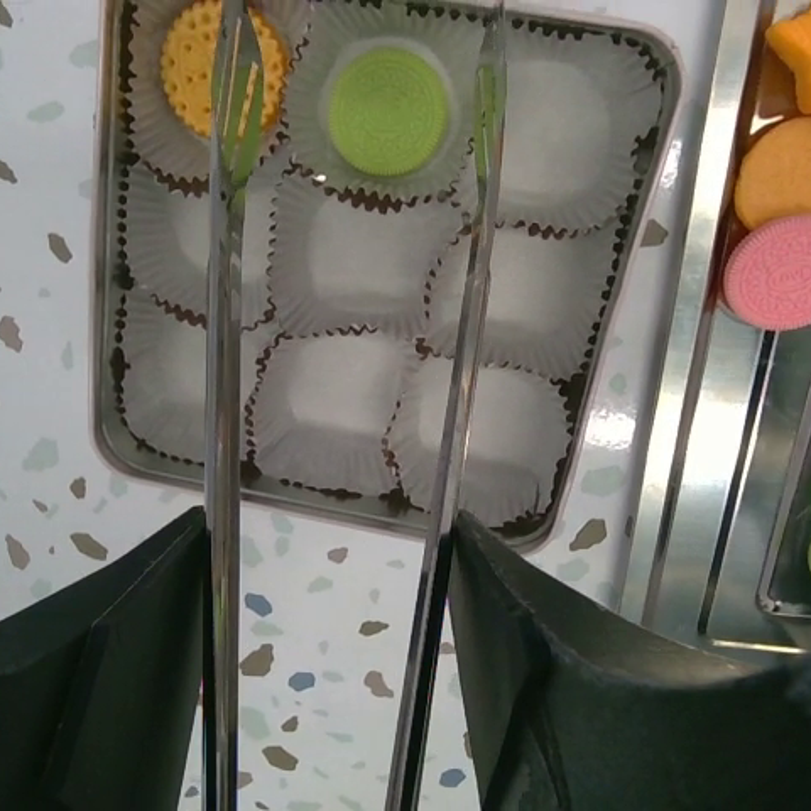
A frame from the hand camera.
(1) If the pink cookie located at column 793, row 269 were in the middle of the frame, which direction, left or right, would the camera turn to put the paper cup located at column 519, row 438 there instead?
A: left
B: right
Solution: A
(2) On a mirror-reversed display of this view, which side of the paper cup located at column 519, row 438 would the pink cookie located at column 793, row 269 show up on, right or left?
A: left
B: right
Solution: A
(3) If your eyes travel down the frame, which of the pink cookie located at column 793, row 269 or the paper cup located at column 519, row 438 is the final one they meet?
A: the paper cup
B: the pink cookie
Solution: A
